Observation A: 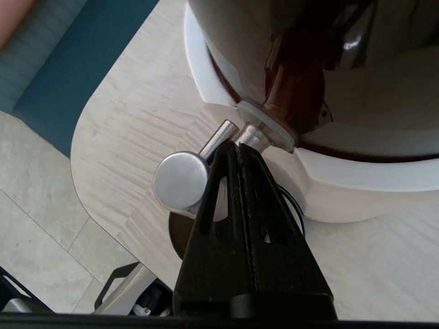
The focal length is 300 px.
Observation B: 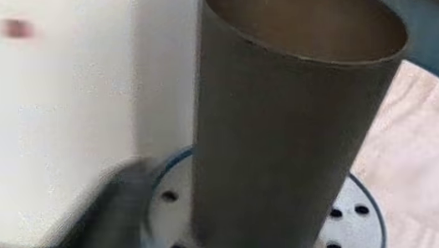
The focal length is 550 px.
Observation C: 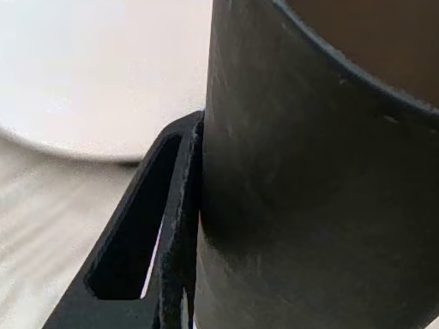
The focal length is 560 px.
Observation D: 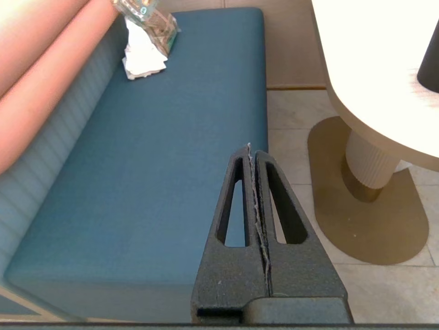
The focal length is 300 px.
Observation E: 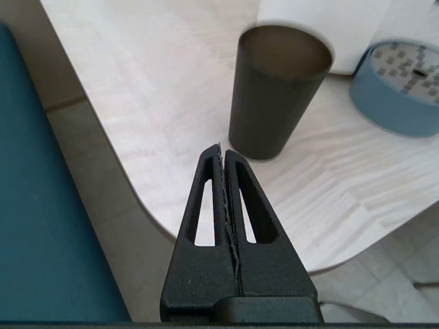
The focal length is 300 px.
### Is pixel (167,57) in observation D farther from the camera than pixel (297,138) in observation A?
yep

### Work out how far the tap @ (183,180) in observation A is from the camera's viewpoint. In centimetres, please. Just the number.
11.7

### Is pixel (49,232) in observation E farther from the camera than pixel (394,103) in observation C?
yep

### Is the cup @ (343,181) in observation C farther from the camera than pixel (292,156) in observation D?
nope

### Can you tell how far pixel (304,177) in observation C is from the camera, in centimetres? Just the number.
8.8

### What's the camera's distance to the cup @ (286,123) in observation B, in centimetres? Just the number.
19.0

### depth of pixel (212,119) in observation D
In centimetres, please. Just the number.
83.4

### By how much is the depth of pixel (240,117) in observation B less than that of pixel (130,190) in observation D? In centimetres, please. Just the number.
50.0

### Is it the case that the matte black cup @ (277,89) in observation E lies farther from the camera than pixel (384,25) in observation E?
nope

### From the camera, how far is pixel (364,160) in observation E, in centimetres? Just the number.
34.9

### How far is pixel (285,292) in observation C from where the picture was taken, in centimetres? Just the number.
11.5

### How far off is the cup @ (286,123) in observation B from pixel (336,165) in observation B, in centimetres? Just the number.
3.4

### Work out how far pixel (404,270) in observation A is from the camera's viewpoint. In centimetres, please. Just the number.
31.7

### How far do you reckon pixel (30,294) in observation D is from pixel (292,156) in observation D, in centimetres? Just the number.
103.4

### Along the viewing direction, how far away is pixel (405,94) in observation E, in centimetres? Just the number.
34.6

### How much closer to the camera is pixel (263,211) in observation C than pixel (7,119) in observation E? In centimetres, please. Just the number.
61.8

